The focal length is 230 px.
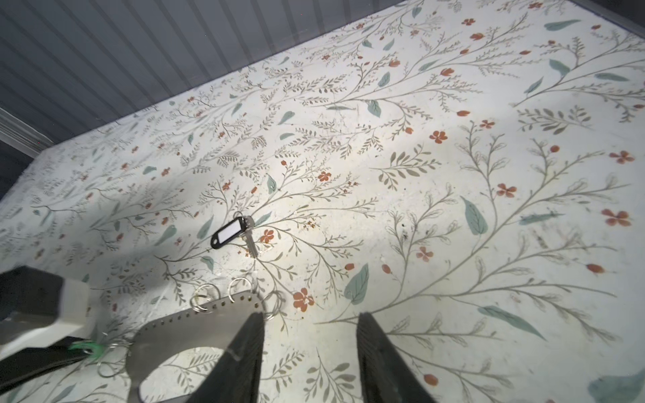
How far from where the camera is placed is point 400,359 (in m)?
0.07

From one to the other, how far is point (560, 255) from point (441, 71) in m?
0.23

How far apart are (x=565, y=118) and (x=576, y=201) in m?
0.09

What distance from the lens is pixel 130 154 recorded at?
0.45 m

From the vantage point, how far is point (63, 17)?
1.432ft

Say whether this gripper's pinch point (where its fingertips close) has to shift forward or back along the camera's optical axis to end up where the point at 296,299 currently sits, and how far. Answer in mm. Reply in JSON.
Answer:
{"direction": "forward", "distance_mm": 108}

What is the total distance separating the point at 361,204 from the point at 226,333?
0.17m

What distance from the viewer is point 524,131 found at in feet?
0.71

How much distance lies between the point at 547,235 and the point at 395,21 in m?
0.38

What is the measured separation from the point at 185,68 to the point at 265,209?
1.493 feet

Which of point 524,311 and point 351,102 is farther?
point 351,102

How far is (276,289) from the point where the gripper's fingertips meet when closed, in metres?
0.13

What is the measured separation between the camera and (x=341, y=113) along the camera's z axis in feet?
1.02

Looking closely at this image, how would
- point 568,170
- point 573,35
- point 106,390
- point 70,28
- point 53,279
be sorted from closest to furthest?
point 53,279
point 568,170
point 106,390
point 573,35
point 70,28

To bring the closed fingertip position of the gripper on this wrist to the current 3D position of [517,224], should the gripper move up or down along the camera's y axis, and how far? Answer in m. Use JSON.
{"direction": "up", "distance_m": 0.029}

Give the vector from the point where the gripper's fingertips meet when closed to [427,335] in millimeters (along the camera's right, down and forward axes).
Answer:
(84, 42, 66)

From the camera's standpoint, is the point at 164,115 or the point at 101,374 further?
the point at 164,115

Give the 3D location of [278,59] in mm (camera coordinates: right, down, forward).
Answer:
(-64, -256, 452)

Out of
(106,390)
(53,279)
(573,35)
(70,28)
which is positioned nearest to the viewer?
(53,279)

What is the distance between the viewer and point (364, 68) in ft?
1.14

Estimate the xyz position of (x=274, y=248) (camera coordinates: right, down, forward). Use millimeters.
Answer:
(-38, 51, 236)

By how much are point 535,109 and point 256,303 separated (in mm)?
324

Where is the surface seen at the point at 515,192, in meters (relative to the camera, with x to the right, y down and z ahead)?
(0.172, -0.003, 0.190)

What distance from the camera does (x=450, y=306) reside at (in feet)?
0.54

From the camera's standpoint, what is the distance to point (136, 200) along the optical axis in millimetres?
358

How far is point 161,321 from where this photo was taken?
23.4 centimetres
